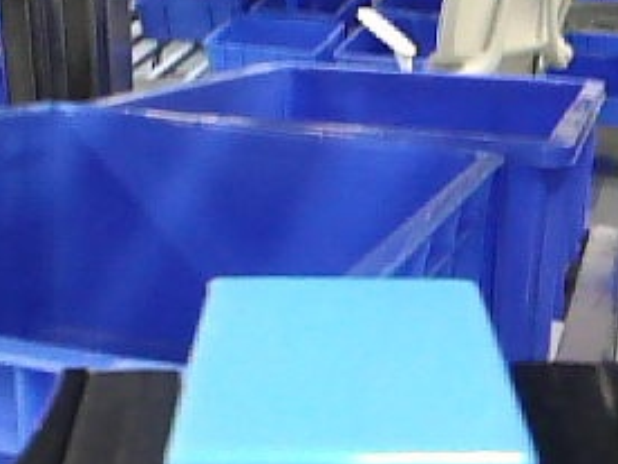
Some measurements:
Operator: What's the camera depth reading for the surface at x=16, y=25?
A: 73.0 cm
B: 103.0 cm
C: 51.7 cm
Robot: B
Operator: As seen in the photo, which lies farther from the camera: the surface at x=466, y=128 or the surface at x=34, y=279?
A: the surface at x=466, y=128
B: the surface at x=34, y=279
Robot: A
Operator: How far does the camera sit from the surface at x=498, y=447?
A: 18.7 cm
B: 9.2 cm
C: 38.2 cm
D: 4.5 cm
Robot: B
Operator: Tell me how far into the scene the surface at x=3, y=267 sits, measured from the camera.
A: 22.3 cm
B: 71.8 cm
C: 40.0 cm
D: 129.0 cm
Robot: B
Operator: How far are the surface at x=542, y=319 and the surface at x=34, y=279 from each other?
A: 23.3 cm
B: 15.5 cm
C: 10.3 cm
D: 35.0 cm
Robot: D
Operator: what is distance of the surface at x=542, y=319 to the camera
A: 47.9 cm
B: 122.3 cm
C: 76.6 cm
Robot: C
